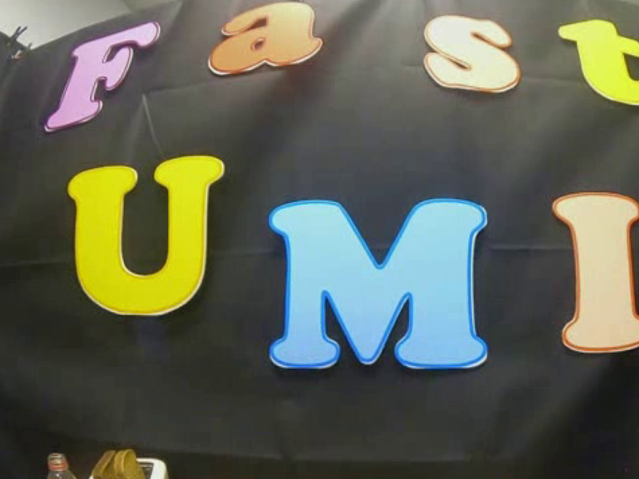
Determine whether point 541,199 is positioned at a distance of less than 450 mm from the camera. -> no
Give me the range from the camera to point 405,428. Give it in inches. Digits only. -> 23.8
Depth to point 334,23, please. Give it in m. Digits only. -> 0.813
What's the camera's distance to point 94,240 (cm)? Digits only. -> 74.5
